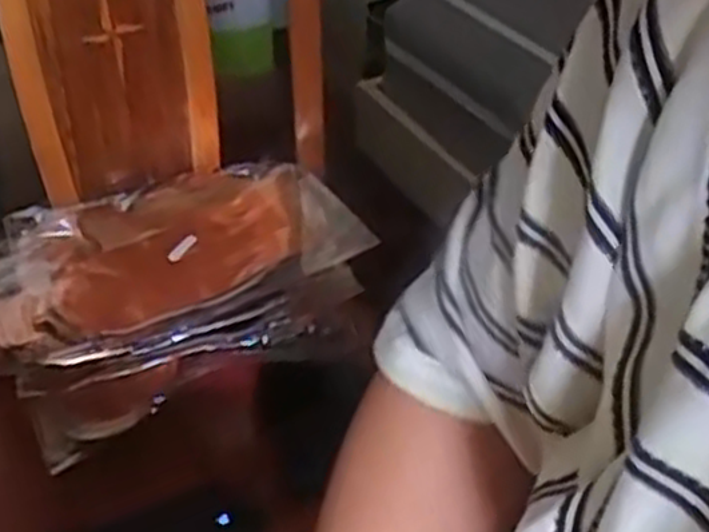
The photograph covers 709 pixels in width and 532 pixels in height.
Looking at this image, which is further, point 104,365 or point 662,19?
point 104,365

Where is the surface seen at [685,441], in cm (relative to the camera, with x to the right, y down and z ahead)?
(8.2, 4.4, 24.3)

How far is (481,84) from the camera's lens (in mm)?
2084

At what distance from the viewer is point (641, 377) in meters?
0.274

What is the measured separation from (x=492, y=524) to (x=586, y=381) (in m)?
0.130

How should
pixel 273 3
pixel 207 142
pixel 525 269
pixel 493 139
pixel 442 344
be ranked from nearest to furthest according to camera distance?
pixel 525 269, pixel 442 344, pixel 207 142, pixel 493 139, pixel 273 3

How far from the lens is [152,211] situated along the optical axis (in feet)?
3.093

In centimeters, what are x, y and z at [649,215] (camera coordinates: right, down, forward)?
(7.9, -1.3, 26.0)

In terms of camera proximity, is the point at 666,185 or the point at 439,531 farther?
the point at 439,531

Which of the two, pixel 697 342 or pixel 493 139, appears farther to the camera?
pixel 493 139

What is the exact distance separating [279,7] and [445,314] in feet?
7.466

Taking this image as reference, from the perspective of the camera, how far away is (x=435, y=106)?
2.003m

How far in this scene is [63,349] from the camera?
783 mm

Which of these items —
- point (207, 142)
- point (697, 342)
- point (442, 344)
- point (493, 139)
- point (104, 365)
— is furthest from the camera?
point (493, 139)

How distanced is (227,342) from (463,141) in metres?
1.340

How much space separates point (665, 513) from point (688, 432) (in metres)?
0.023

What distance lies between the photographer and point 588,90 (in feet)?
0.953

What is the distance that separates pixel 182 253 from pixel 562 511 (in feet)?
2.129

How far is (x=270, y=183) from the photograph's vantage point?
0.971 m

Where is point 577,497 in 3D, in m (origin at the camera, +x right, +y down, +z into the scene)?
(0.065, 0.068, 0.284)

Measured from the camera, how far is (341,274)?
83.9 centimetres

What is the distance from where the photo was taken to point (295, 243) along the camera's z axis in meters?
0.873

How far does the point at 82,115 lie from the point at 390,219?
104.3cm
